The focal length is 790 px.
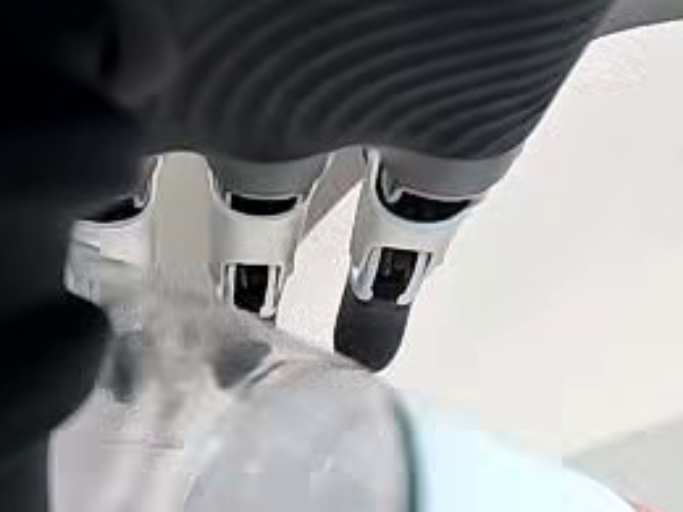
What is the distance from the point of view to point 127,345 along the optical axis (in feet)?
0.299

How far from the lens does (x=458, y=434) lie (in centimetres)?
9.6

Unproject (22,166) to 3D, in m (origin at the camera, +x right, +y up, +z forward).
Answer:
(-0.020, 0.006, 0.050)

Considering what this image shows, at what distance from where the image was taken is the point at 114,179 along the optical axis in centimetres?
6.0

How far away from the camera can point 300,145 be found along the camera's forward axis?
0.302ft

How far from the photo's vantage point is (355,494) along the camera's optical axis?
0.085 m

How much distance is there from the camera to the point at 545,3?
8.0 cm

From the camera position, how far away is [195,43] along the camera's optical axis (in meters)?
0.071

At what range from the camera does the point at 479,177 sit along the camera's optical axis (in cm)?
11.2

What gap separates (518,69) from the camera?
3.46 inches

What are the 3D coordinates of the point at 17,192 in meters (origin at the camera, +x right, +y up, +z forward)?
(-0.021, 0.004, 0.050)
